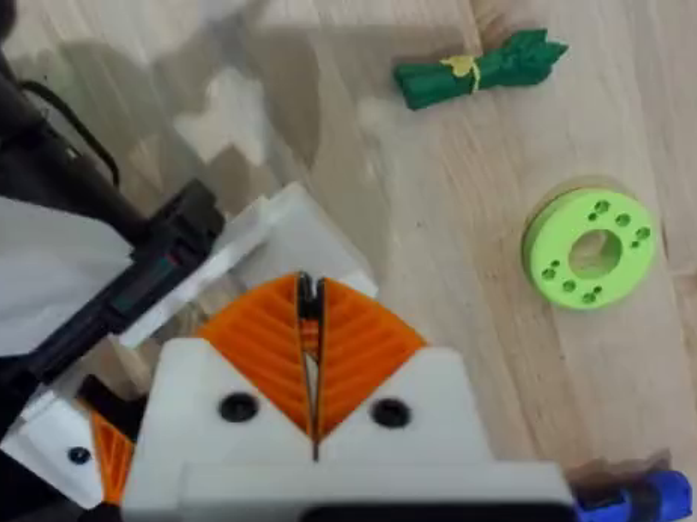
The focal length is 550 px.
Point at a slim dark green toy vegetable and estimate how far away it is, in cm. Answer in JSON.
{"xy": [516, 65], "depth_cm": 33.9}
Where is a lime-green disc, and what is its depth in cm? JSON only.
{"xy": [590, 234], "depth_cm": 40.0}
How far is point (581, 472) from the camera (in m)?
0.480
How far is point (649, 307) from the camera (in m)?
0.425
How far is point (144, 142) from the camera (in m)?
0.373
